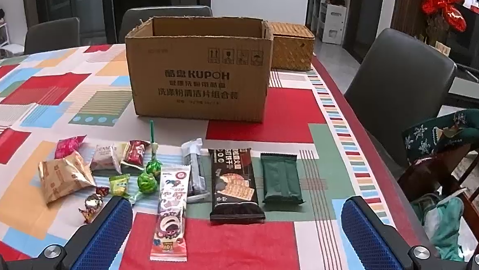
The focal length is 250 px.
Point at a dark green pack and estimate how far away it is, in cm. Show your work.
Pixel: (281, 178)
Edges: (262, 182), (299, 179)
Apparent size = sqrt((299 - 262)^2 + (182 - 179)^2) = 37 px
Real size ≈ 4.9 cm
Distance from the camera = focal length * real size / apparent size = 250 * 4.9 / 37 = 33.1 cm
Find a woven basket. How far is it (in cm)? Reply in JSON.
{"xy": [291, 46], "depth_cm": 61.2}
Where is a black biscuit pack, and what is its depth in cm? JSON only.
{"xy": [234, 184], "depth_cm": 30.3}
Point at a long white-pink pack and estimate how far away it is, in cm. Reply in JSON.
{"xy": [172, 204], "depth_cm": 27.2}
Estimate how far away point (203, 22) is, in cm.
47.4
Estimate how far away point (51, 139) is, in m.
0.368
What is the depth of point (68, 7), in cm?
150.3
